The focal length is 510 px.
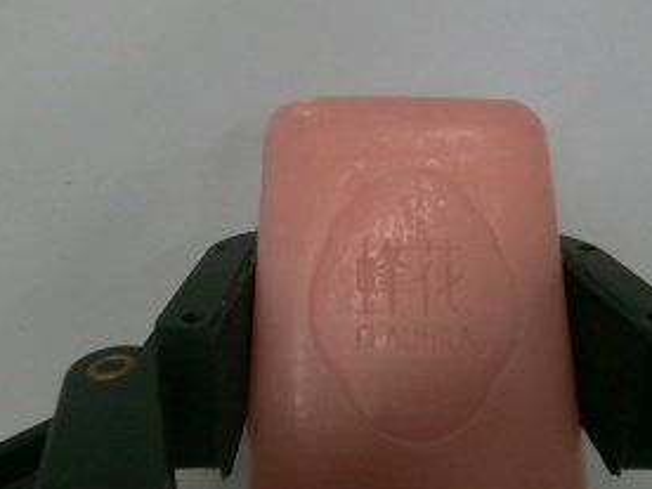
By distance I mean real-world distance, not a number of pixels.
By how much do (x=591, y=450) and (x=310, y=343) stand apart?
5.9 centimetres

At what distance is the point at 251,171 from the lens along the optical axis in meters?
0.119

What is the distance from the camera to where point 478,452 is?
7.1 cm

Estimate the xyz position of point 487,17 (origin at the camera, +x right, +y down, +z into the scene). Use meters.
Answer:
(0.041, -0.058, 0.128)

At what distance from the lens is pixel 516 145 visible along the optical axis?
8.2cm

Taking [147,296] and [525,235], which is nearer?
[525,235]

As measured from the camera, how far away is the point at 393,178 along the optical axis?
0.260ft

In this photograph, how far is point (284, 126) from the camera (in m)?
0.083

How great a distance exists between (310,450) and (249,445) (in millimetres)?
11

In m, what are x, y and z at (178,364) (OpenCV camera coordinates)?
(-0.019, 0.016, 0.069)

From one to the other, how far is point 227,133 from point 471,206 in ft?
0.217

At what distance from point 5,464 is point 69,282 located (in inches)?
2.22

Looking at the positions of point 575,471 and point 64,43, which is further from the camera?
point 64,43

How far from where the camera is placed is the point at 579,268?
81 millimetres

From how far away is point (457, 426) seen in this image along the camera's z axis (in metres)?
0.071

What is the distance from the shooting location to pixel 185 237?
0.115m

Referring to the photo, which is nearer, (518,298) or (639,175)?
(518,298)

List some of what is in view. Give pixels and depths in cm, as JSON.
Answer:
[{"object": "pink soap bar", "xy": [405, 313], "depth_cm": 7.5}]
